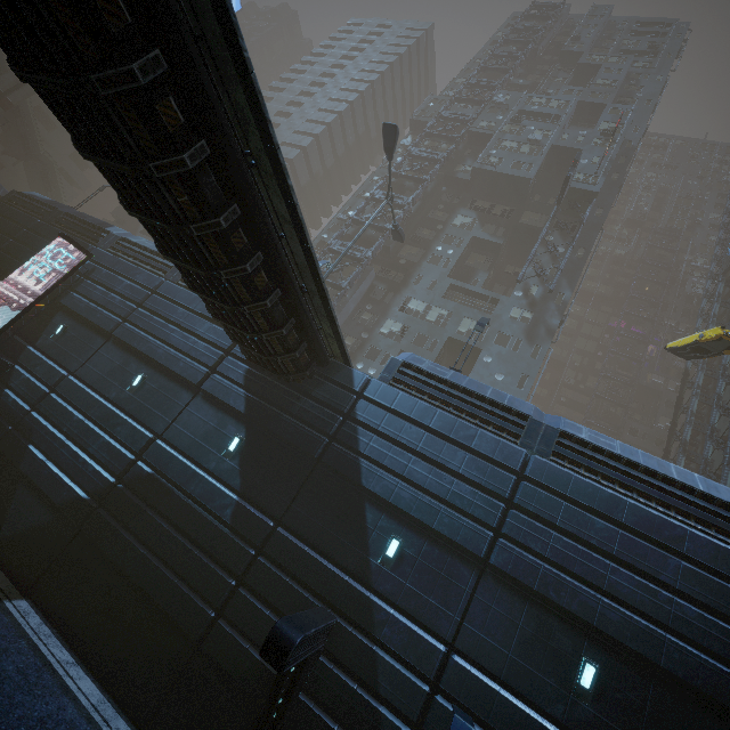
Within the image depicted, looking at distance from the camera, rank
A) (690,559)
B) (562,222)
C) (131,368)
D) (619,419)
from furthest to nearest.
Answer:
(619,419)
(562,222)
(131,368)
(690,559)

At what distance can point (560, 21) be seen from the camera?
54.7m

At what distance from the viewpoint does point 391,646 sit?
9.67 meters

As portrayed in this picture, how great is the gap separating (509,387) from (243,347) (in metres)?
21.7

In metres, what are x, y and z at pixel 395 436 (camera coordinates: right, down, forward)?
(1.04, 2.45, 12.52)

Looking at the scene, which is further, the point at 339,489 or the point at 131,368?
the point at 131,368

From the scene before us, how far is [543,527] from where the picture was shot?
10.6 m

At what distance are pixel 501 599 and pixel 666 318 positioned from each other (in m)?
64.8

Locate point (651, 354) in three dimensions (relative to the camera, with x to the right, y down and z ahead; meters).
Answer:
(42.49, -1.60, 54.06)

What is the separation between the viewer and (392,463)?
39.6ft

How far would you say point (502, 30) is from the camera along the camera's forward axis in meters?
58.2

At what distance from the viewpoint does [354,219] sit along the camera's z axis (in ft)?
119

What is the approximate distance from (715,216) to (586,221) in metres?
52.5

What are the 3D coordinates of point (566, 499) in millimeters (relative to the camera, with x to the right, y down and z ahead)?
(6037, 4019, 10945)

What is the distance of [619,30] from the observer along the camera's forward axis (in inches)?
2090

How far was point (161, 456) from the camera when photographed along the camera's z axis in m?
13.3

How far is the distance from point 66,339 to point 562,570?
22.0 m

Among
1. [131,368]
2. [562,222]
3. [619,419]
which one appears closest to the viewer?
[131,368]

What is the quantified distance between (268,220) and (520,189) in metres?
36.0

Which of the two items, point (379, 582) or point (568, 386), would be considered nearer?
point (379, 582)

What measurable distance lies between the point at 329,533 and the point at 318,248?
32706 mm

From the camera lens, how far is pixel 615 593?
377 inches

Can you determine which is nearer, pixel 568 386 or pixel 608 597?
pixel 608 597
